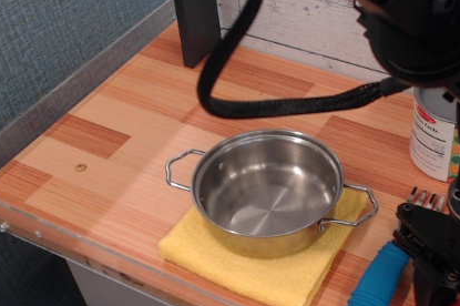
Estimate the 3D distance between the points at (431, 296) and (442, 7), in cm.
22.2
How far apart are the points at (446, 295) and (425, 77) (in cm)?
21.5
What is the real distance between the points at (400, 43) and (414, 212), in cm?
17.6
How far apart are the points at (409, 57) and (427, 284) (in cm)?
19.1
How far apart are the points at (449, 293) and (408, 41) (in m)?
0.23
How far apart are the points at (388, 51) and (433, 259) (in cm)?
18.1
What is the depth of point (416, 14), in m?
0.18
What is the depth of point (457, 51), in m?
0.20
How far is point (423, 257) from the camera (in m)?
0.37
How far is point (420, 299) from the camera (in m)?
0.39
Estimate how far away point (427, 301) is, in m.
0.38
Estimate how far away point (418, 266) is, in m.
0.37
